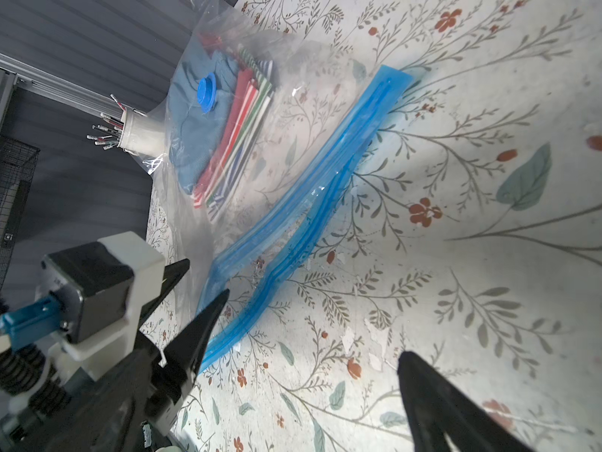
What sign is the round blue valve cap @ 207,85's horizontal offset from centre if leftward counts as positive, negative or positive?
positive

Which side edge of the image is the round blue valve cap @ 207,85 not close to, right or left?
right

